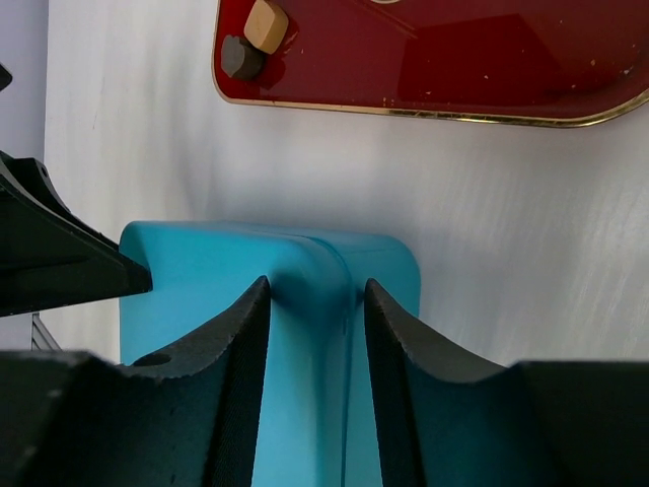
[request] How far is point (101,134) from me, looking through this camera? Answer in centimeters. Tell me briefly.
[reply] The estimated depth of point (101,134) from the camera is 42.8 cm.
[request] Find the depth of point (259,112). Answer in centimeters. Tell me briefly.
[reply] From the viewpoint of this photo, point (259,112) is 25.5 cm away.
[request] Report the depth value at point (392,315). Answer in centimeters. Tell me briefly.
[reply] From where the picture was taken, point (392,315) is about 11.3 cm away.
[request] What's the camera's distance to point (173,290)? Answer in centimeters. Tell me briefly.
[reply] From the viewpoint of this photo, point (173,290) is 20.4 cm away.
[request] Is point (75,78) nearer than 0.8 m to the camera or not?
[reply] yes
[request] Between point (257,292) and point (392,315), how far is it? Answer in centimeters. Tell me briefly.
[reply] The direct distance between point (392,315) and point (257,292) works out to 4.7 cm.
